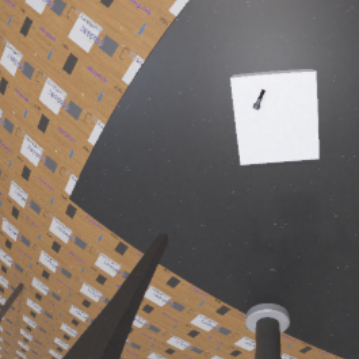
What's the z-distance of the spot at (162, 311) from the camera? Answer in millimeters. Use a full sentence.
Measured from the camera, the spot at (162, 311) is 1733 mm away.
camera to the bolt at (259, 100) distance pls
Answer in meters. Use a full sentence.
Seen from the camera, the bolt at (259, 100) lies at a depth of 0.353 m.
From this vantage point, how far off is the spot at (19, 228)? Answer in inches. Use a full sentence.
The spot at (19, 228) is at a depth of 69.0 in.
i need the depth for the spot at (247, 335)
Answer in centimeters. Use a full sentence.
From the viewpoint of this photo, the spot at (247, 335) is 167.6 cm away.
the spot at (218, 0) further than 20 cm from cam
yes
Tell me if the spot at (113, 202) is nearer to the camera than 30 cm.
no
